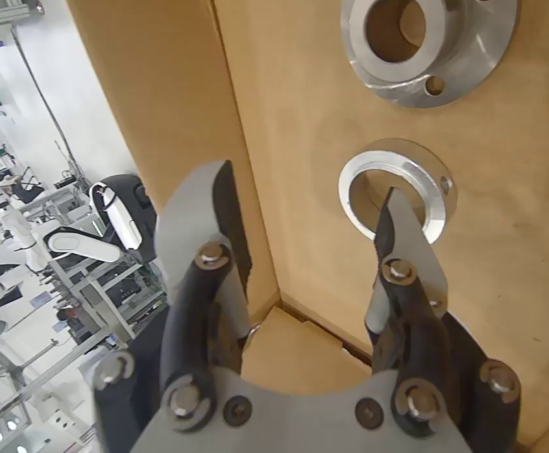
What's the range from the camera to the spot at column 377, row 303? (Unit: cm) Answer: 8.2 centimeters
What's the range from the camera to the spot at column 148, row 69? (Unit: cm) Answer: 15.1 centimeters
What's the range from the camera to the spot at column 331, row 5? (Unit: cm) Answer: 10.8 centimeters
